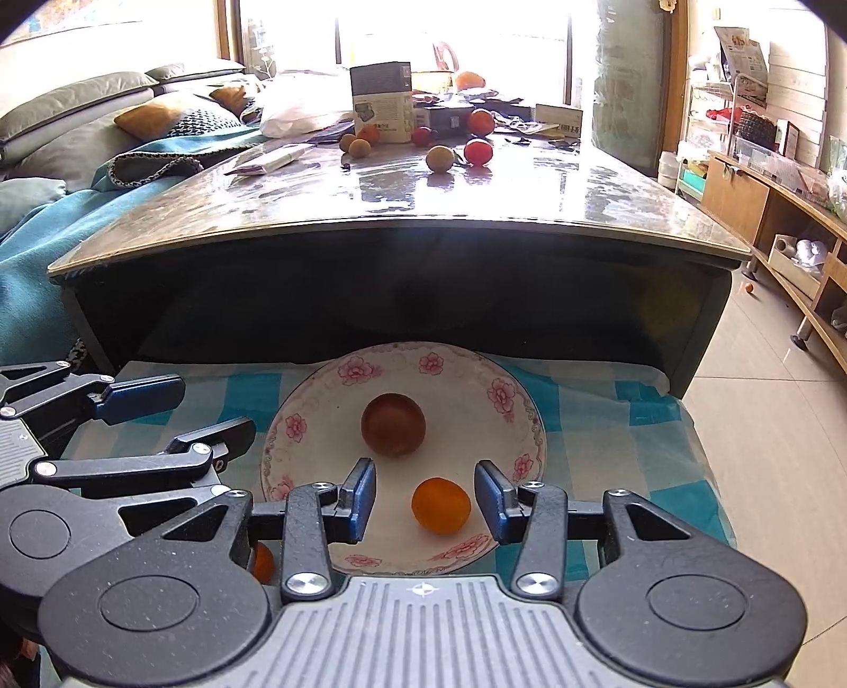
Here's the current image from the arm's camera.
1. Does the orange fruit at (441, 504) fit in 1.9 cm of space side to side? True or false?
False
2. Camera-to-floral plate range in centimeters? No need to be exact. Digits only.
26
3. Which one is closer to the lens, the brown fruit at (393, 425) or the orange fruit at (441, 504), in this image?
orange fruit
